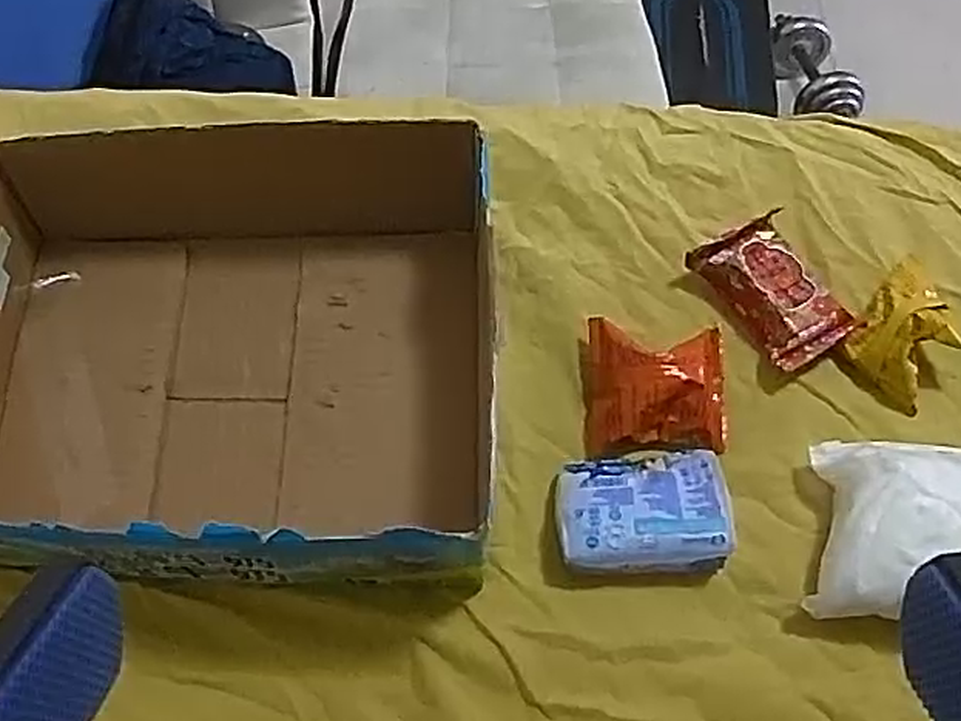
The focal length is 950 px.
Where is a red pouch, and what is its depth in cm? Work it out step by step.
Pixel: (770, 295)
Endpoints: (722, 233), (825, 358)
Span in pixels = √((825 - 722)² + (358 - 233)²) = 162 px
Physical span ≈ 11.0 cm
Depth = focal length · physical span / span in pixels = 950 · 11.0 / 162 = 64.5 cm
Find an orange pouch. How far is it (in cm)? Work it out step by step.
Pixel: (654, 385)
Endpoints: (581, 388), (726, 382)
Span in pixels = √((726 - 581)² + (388 - 382)²) = 145 px
Physical span ≈ 9.1 cm
Depth = focal length · physical span / span in pixels = 950 · 9.1 / 145 = 59.6 cm
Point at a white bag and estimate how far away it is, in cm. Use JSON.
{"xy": [898, 524], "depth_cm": 49.6}
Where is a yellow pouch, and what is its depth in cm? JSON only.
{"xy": [893, 334], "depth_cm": 58.3}
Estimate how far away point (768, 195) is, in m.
0.682
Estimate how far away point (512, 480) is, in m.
0.561
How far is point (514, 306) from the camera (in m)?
0.627
